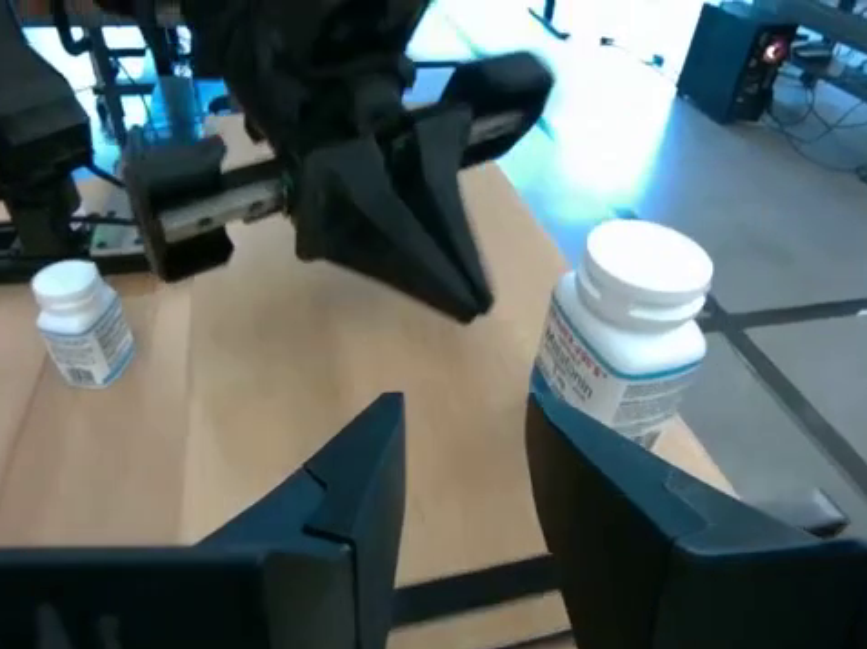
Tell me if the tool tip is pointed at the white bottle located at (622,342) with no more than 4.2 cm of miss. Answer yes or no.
No.

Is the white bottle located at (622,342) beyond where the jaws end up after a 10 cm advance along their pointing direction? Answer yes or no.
No.

